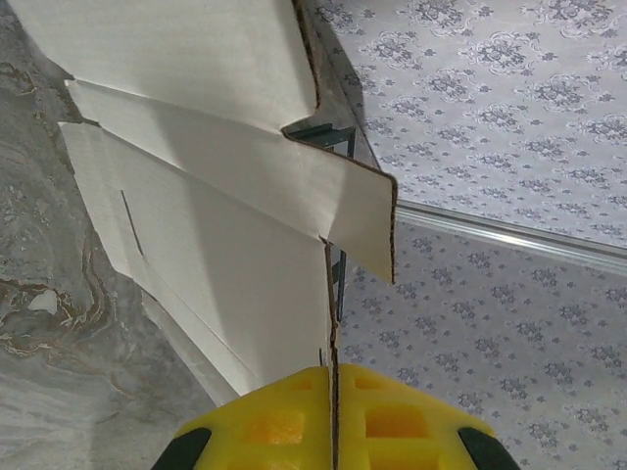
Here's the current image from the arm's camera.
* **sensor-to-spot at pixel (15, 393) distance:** 29.1 centimeters
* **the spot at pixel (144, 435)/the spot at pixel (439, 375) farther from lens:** the spot at pixel (439, 375)
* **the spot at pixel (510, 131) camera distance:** 54.3 centimeters
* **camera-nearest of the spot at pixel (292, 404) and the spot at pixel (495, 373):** the spot at pixel (292, 404)
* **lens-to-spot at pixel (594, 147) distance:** 50.8 centimeters
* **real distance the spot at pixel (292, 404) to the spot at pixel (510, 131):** 57.7 centimeters
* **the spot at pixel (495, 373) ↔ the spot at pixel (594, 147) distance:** 46.7 centimeters
